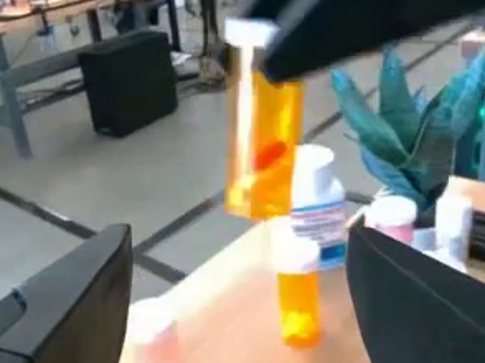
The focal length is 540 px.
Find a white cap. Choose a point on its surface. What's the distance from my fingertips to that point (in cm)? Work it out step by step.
Where the fingertips would meet: at (250, 253), depth ~ 11.0 cm
White cap: at (393, 210), depth ~ 33.4 cm
Forward = object depth - fingertip depth = 33.4 - 11.0 = 22.4 cm
Right of the fingertips ~ 11.0 cm
Down from the fingertips ~ 1.3 cm
Straight-line distance = sqrt(forward**2 + right**2 + down**2) = sqrt(22.4**2 + 11.0**2 + 1.3**2) = 25.0 cm
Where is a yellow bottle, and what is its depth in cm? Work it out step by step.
Position in the image: (269, 104)
Edge pixels: (232, 119), (301, 119)
Apparent span = 301 - 232 = 69 px
True span ~ 2.2 cm
Distance = focal length * true span / apparent span = 540 * 2.2 / 69 = 17.2 cm
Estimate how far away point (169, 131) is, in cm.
357.4
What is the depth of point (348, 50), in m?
0.152
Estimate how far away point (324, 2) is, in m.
0.144
